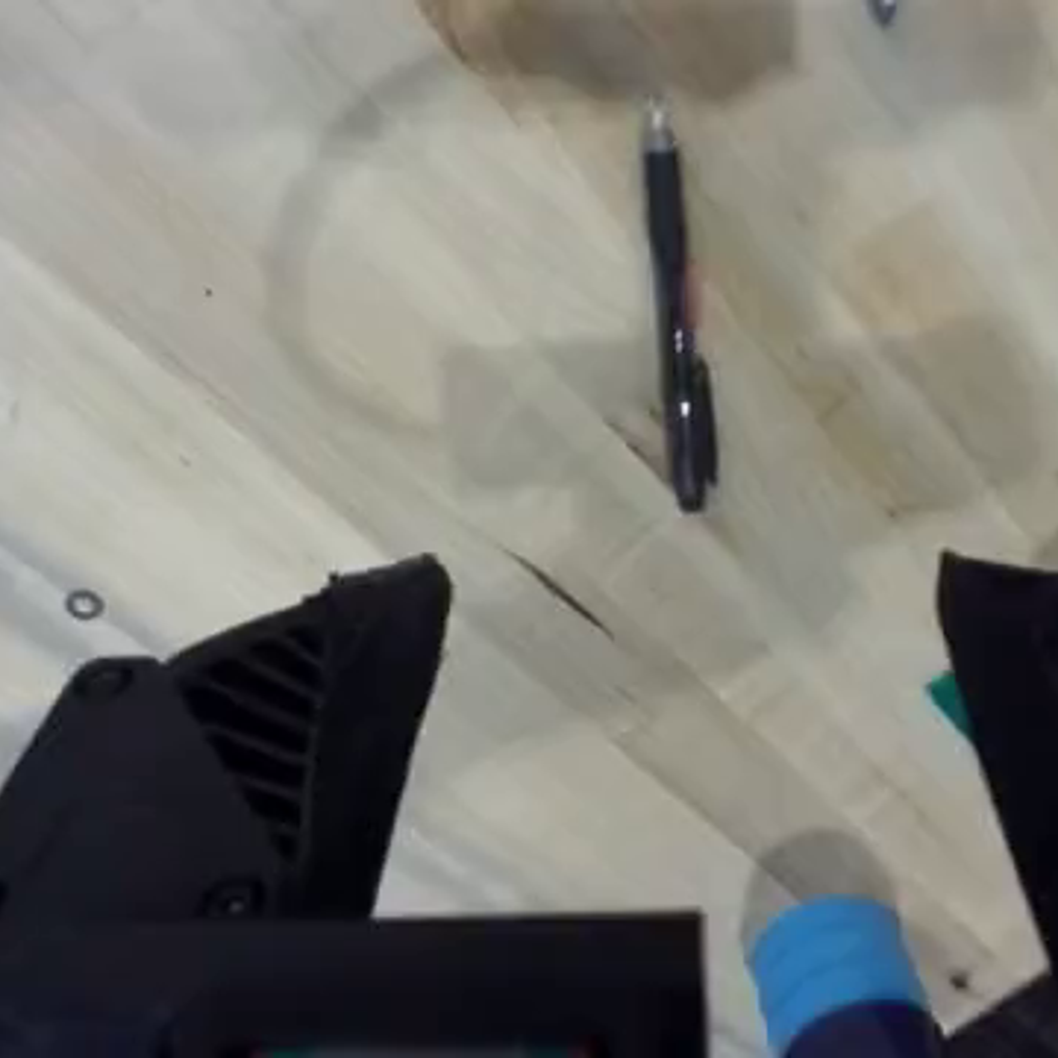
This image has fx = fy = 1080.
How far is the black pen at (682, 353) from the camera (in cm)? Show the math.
Real size ~ 13.9 cm
Opposite edges: (661, 100), (696, 513)
Apparent size = sqrt((696 - 661)**2 + (513 - 100)**2) = 414 px
Depth = focal length * real size / apparent size = 1080 * 13.9 / 414 = 36.3 cm
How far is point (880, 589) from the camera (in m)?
0.428
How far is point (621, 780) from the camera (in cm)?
44.9
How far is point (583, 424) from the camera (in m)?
0.376
